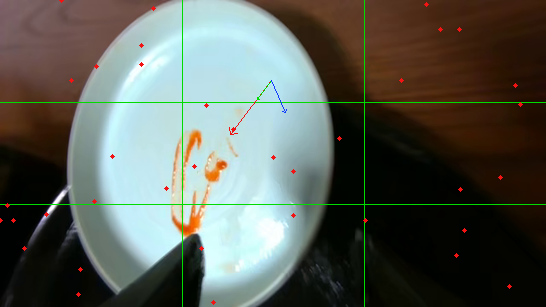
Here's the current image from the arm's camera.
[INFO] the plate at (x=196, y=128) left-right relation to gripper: left
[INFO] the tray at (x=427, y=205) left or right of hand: right
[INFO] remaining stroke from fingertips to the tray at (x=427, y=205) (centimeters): 4
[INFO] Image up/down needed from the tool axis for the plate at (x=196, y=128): up
